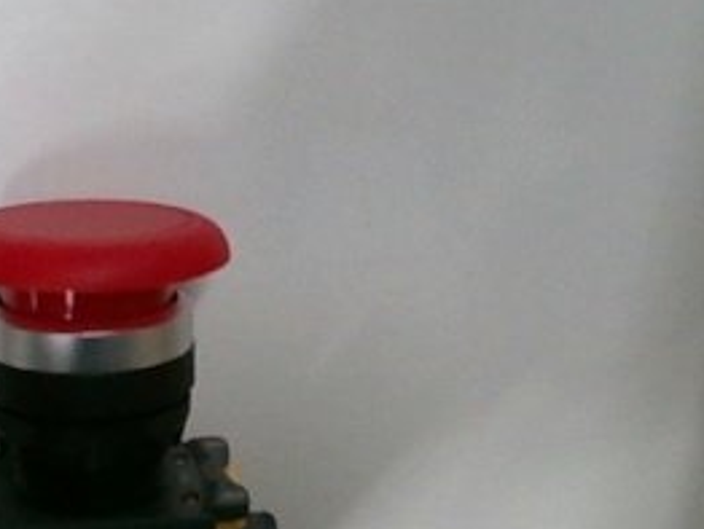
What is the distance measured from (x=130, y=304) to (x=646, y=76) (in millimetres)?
97

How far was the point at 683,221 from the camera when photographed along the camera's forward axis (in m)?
0.189

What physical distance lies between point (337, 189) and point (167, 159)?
0.028m

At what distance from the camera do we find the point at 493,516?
0.189 m

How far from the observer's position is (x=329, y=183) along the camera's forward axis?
170 millimetres

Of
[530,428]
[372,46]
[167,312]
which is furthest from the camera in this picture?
[530,428]

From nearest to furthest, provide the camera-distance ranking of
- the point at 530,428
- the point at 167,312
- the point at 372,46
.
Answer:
the point at 167,312
the point at 372,46
the point at 530,428

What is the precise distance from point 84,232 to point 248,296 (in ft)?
0.125

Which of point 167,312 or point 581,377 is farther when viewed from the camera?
point 581,377

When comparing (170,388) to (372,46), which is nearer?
(170,388)

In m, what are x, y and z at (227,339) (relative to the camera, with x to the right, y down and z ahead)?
(-0.020, 0.012, 0.169)

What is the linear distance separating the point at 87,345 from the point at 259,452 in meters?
0.051

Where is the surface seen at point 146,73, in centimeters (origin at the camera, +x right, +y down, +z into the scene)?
(-3.2, -3.0, 15.8)

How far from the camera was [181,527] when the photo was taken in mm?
137

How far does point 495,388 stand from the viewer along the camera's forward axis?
0.605 feet

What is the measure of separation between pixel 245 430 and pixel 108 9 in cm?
7.2

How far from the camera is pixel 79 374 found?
13.2cm

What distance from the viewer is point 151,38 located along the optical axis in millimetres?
157

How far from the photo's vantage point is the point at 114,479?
0.450 feet

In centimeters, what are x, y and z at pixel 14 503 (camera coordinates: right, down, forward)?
(-4.6, 3.3, 13.8)

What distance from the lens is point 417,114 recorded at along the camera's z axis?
0.563 feet

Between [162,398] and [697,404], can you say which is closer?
[162,398]
